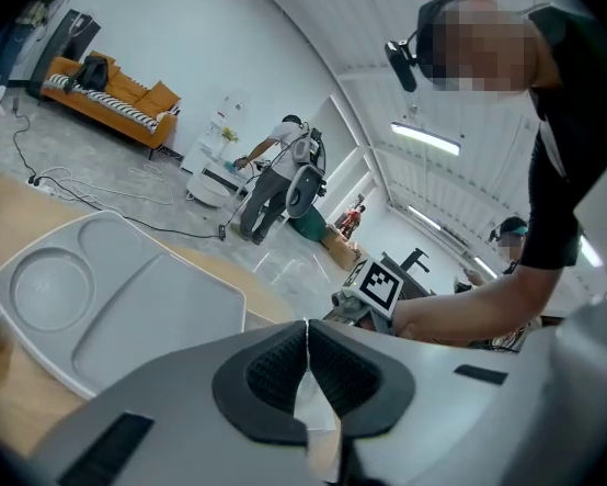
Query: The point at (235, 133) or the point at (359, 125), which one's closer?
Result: The point at (235, 133)
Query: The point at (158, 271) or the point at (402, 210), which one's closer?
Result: The point at (158, 271)
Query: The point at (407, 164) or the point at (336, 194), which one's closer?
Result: The point at (407, 164)
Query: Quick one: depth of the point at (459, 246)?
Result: Approximately 362 centimeters
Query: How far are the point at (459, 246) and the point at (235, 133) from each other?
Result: Approximately 571 centimeters
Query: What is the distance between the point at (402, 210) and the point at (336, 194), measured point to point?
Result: Approximately 219 centimeters
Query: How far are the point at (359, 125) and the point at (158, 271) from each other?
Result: Approximately 438 centimeters
